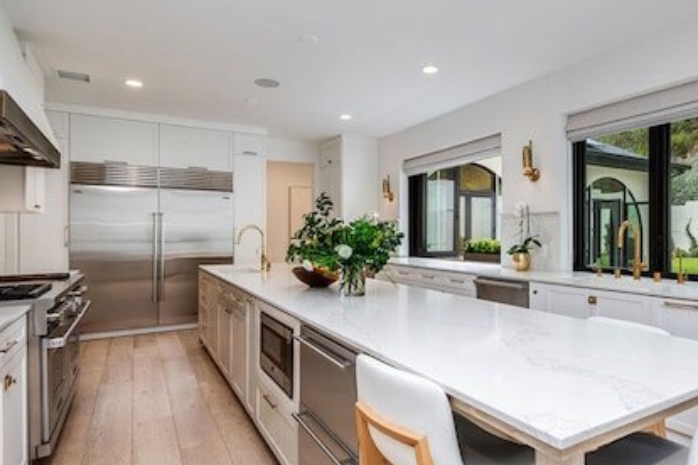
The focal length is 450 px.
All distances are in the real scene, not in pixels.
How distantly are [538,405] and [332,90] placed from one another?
13.2 ft

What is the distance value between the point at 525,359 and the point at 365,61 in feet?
10.1

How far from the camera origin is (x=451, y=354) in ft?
4.25

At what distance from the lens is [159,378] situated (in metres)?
3.81

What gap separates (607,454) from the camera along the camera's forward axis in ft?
3.73

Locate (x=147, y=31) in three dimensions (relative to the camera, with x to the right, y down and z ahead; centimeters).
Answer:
(-138, -140, 331)

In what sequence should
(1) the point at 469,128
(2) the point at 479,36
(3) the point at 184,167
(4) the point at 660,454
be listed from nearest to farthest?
(4) the point at 660,454 < (2) the point at 479,36 < (1) the point at 469,128 < (3) the point at 184,167

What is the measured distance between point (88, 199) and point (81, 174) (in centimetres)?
28

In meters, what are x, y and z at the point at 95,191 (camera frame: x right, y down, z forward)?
(-2.78, -0.45, 5.28)

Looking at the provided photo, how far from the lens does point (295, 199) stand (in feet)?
23.7

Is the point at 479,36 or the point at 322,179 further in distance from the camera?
the point at 322,179

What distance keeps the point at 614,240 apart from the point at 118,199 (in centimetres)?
517

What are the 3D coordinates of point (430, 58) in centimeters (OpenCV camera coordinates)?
(68, -141, 361)

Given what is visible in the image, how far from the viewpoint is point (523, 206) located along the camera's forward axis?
4.04 metres

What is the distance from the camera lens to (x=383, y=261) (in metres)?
2.45

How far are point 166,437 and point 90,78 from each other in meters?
3.27

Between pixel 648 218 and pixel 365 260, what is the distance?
7.87ft

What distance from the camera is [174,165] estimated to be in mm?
5658

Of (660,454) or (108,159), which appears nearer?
(660,454)

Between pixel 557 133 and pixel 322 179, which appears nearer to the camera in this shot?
pixel 557 133

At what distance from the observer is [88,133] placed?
17.4 ft

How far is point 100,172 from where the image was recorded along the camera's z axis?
531cm

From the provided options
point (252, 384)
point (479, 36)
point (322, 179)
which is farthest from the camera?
point (322, 179)
